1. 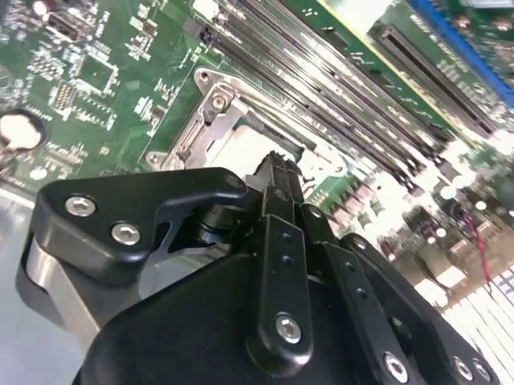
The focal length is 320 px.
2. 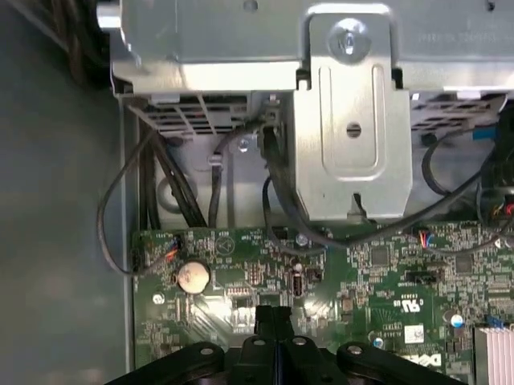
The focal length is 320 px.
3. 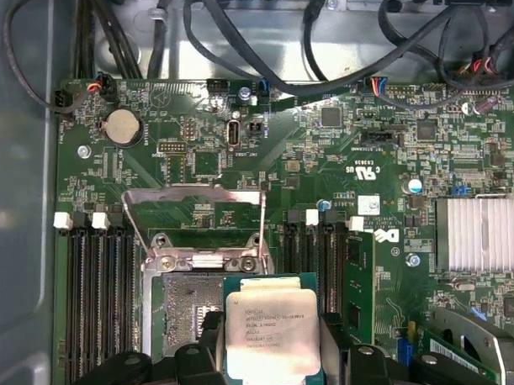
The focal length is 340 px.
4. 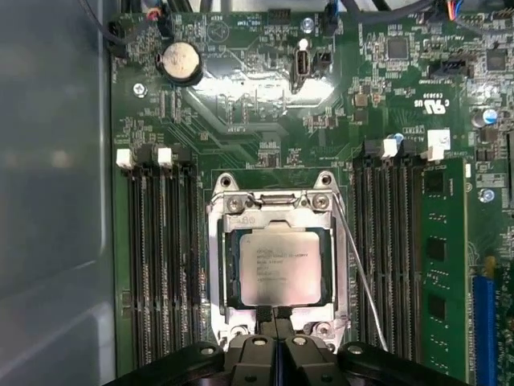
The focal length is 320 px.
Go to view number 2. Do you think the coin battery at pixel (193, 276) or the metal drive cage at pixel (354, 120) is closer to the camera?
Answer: The metal drive cage.
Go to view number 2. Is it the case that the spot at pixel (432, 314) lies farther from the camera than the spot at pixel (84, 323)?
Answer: Yes.
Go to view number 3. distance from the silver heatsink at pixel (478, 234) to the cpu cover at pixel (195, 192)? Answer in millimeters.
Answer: 165 millimeters.
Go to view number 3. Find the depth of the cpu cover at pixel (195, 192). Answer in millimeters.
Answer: 196 millimeters.
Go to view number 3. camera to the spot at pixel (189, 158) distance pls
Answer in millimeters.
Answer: 197 millimeters.
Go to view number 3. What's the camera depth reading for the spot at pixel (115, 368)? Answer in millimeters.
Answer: 99 millimeters.
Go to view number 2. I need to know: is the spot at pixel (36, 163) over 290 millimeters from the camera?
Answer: No.
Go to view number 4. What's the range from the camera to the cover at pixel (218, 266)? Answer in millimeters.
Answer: 173 millimeters.
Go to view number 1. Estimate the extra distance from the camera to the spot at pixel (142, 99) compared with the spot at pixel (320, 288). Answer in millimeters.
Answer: 77 millimeters.
